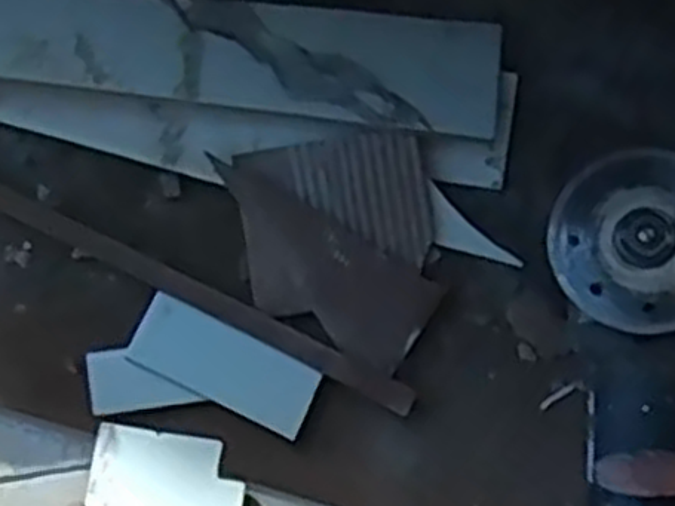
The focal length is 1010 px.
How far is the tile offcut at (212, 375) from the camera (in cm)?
58.6
